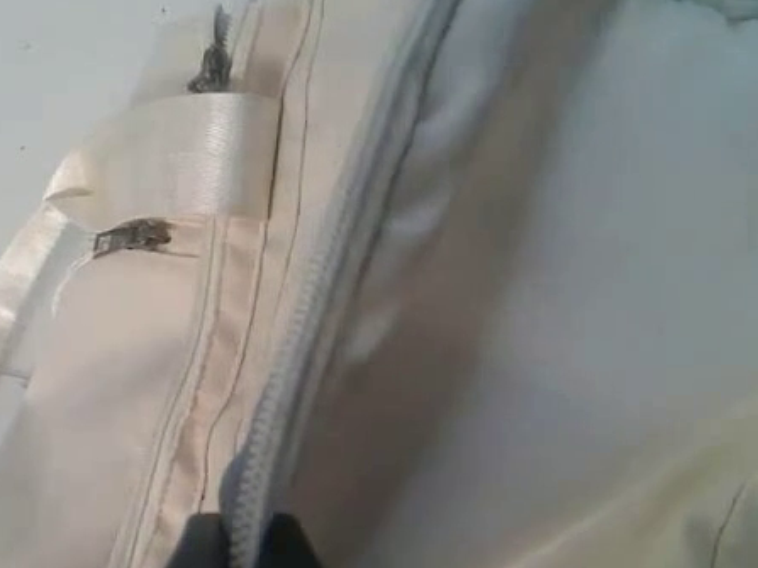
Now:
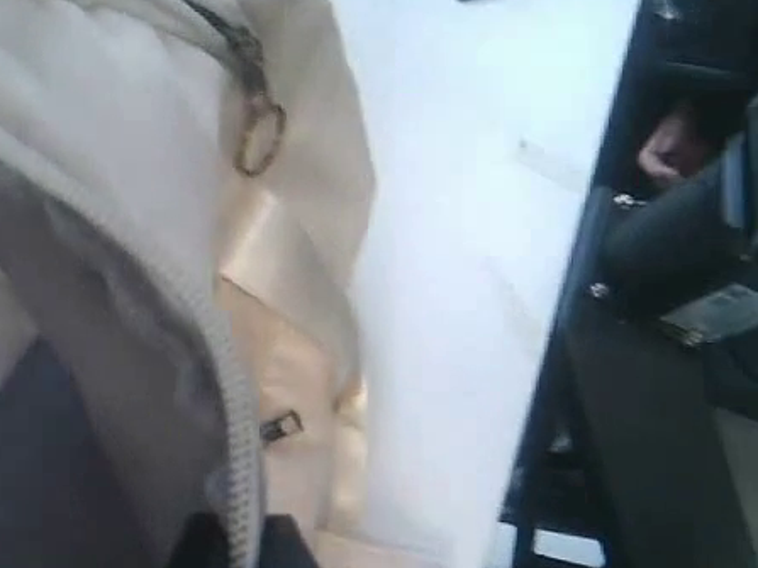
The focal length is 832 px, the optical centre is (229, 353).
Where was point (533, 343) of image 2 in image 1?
out of view
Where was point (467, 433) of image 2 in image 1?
out of view
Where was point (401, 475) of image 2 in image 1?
out of view
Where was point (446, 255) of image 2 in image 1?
out of view
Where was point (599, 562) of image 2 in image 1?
out of view
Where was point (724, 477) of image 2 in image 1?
out of view
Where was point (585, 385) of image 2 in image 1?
out of view
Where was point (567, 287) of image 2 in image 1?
out of view
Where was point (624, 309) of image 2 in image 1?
out of view
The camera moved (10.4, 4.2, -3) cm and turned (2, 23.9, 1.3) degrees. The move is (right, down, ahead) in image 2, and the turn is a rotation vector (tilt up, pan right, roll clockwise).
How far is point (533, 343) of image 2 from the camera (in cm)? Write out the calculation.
Match in image 1: out of view, so can't triangulate
Depth ≈ 51.6 cm
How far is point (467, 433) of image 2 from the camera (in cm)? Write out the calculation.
Match in image 1: out of view, so can't triangulate
Depth ≈ 48.3 cm
